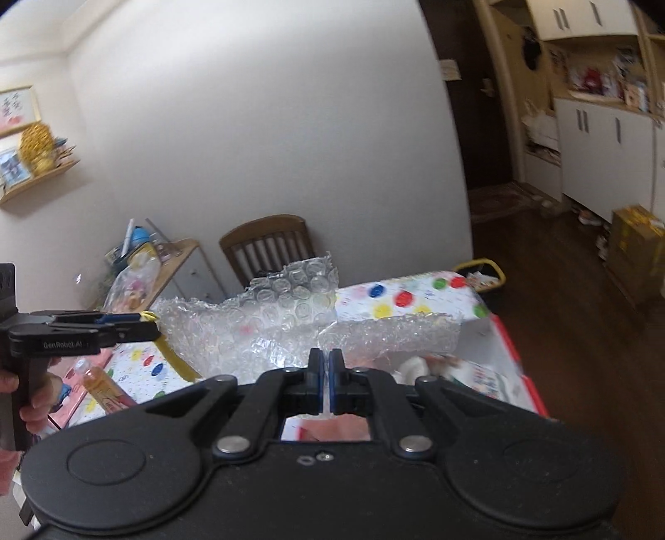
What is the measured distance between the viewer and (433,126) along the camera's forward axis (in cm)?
110.9

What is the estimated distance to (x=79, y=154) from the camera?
3.413ft

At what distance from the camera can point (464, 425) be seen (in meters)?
0.061

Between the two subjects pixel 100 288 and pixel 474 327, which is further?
pixel 100 288

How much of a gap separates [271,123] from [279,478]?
130.4 centimetres

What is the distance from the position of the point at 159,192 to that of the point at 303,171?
2.329 feet

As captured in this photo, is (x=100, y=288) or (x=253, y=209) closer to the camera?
(x=100, y=288)

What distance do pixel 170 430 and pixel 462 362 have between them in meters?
0.349

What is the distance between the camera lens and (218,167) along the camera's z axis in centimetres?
123.4

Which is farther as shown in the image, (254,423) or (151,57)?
(151,57)

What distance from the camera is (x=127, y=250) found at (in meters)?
1.217

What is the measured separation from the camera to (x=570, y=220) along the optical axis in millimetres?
1859

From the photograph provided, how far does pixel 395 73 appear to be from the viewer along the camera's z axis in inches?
39.36

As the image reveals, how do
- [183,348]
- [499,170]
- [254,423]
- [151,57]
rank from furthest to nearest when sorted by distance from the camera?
[499,170]
[151,57]
[183,348]
[254,423]

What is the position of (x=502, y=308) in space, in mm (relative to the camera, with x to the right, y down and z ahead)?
(941, 129, 1463)

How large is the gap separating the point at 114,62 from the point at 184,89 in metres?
0.465

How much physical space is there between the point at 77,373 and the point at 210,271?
1.047 metres

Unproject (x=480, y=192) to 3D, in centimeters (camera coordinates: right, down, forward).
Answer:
(148.9, -88.3, 263.1)

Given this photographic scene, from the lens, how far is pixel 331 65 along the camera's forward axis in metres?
0.995

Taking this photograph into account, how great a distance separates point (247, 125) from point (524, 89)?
8.408 ft

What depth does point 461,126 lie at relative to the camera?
2371 millimetres

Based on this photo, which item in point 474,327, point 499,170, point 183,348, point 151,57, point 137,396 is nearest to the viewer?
point 183,348

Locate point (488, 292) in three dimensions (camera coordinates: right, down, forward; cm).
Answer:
(73.9, 4.0, 127.8)
